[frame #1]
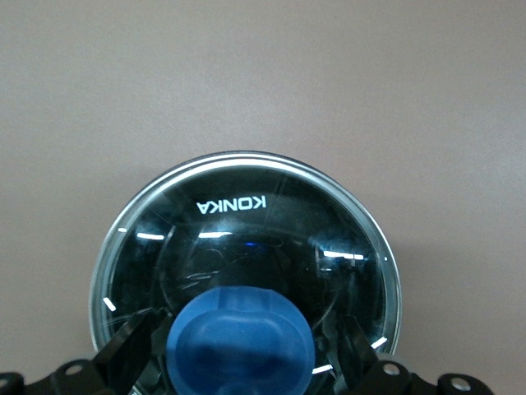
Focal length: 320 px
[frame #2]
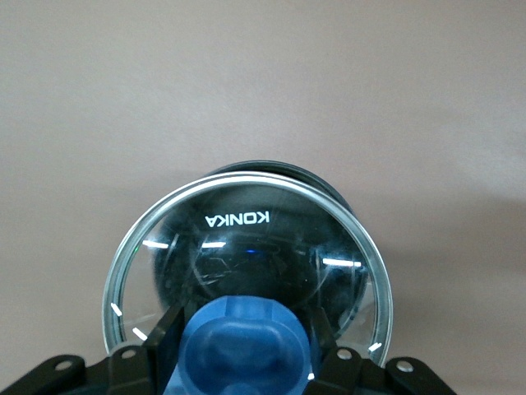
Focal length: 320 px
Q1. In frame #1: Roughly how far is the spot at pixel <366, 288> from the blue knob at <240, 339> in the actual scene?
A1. Somewhere around 8.1cm.

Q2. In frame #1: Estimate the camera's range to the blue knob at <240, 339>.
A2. Depth: 13.0cm.

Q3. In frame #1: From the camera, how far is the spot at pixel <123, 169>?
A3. Its depth is about 25.4cm.

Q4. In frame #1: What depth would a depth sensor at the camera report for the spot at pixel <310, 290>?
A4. The depth is 17.3cm.

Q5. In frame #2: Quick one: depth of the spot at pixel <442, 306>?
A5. Roughly 33.9cm.

